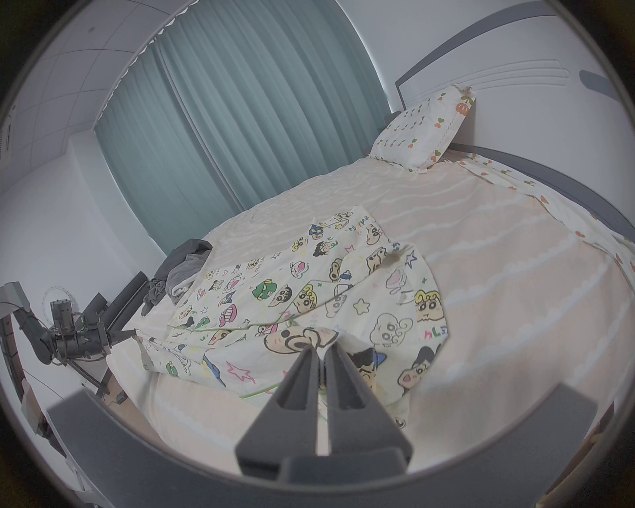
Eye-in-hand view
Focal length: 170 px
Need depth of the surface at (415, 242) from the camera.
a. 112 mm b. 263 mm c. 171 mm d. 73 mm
b
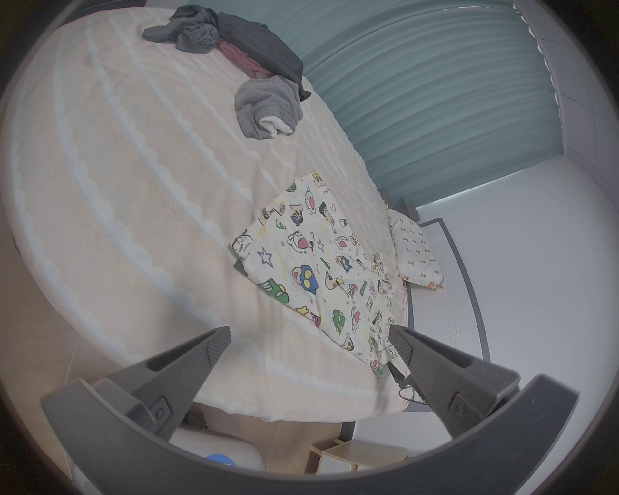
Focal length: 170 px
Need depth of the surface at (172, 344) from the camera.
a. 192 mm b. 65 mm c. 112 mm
c
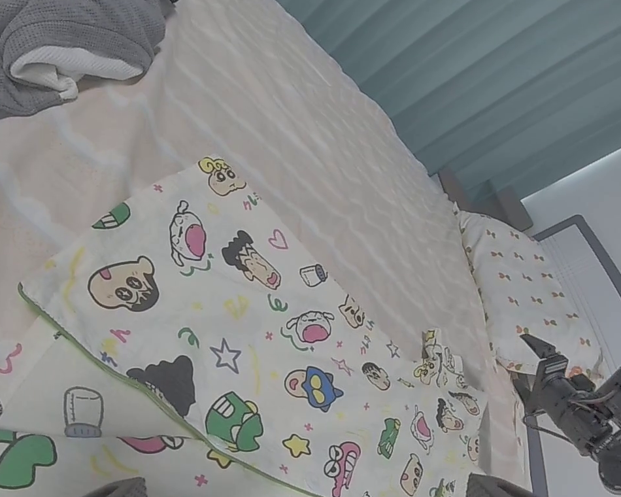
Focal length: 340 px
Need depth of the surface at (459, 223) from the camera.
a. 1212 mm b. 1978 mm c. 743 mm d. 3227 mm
a
